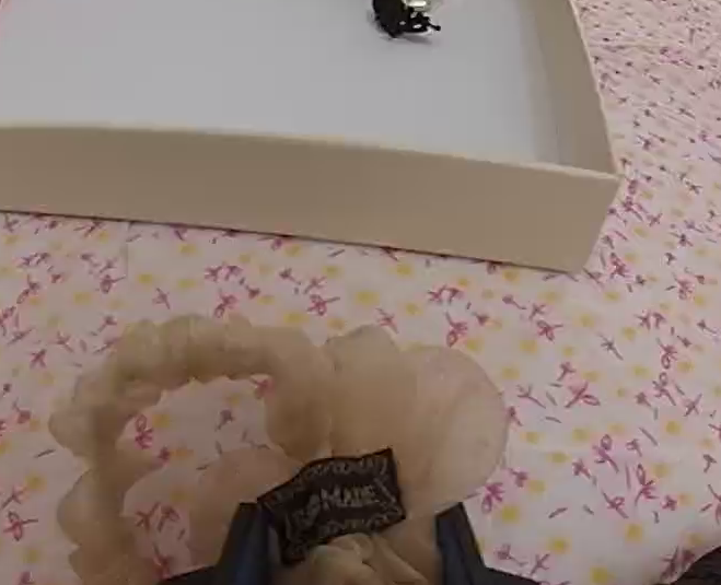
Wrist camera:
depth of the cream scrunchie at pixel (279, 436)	12.1 cm
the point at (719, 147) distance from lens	22.3 cm
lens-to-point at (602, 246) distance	18.4 cm
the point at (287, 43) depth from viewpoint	24.0 cm
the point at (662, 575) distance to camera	12.4 cm
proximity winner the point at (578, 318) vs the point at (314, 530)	the point at (314, 530)
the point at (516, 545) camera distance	12.8 cm
